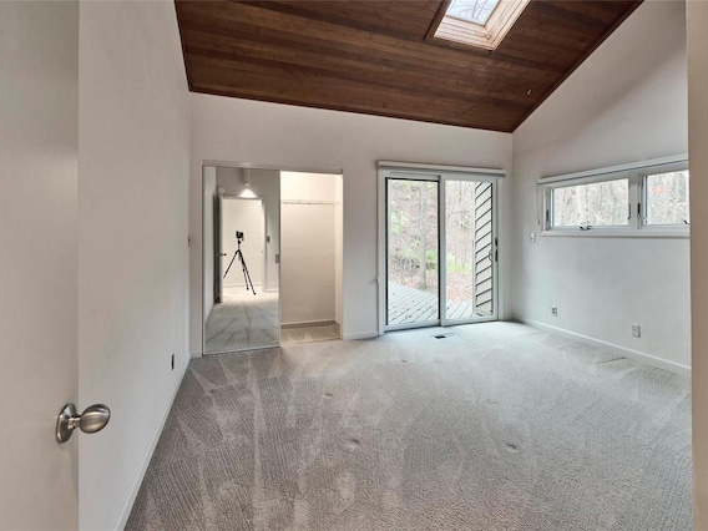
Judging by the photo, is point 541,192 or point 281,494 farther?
point 541,192

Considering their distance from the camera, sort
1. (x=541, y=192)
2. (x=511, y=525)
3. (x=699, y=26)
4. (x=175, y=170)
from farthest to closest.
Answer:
(x=541, y=192) → (x=175, y=170) → (x=511, y=525) → (x=699, y=26)

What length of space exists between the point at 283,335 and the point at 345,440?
251 cm

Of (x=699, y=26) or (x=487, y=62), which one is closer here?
(x=699, y=26)

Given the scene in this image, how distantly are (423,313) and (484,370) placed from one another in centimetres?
155

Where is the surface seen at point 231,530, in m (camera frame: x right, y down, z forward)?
(-0.51, 1.11, 1.47)

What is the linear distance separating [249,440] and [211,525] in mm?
612

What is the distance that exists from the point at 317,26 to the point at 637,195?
3.48m

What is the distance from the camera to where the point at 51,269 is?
61cm

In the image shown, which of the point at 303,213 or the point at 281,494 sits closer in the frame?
the point at 281,494

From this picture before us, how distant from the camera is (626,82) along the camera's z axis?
11.2ft

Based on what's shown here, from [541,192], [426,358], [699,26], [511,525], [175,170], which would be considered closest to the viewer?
[699,26]

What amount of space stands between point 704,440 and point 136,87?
2.58m

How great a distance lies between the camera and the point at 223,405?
8.40 feet

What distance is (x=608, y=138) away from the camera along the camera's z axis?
141 inches

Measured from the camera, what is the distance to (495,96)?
13.8 feet

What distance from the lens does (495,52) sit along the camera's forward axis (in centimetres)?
364

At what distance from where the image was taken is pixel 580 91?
3888 millimetres

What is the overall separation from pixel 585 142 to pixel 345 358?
11.7ft

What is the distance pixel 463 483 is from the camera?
5.66 ft

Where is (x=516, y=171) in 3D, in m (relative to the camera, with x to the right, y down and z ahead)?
(2.29, -1.32, 4.82)

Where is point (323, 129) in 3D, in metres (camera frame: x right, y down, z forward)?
(-0.35, -1.57, 4.01)

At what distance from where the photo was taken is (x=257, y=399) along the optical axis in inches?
104
